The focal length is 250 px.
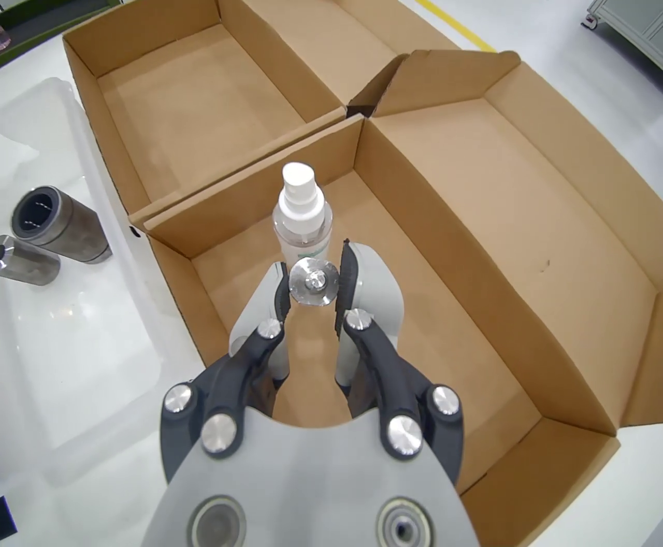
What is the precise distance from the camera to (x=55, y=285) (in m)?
0.243

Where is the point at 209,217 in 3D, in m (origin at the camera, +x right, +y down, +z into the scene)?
(-0.099, -0.039, 0.216)

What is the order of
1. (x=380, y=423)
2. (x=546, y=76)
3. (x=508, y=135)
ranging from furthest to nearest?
(x=546, y=76) → (x=508, y=135) → (x=380, y=423)

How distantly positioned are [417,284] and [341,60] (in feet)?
0.838

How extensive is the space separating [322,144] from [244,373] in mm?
203

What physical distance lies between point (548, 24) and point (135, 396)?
110.39 inches

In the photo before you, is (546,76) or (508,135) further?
(546,76)

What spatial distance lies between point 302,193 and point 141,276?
0.114 metres

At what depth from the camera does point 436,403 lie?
0.068 m

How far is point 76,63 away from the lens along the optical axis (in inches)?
10.56

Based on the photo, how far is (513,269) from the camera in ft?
0.600

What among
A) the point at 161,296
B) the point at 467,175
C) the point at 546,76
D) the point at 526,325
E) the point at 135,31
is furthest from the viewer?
the point at 546,76

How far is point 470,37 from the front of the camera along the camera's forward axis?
1.329 m

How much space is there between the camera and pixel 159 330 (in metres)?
0.139

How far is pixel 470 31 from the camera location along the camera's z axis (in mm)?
1348

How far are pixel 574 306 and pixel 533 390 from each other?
0.083 m

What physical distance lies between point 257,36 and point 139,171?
0.715ft

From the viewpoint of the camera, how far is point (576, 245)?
0.214 meters

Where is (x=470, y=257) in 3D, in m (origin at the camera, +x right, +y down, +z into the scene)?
(0.122, -0.004, 0.200)

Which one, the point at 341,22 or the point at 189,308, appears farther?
the point at 341,22

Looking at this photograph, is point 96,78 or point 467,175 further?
point 96,78

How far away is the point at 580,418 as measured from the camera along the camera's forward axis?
17.0 centimetres

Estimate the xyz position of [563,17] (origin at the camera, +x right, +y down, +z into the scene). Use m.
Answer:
(1.813, -1.830, 1.539)
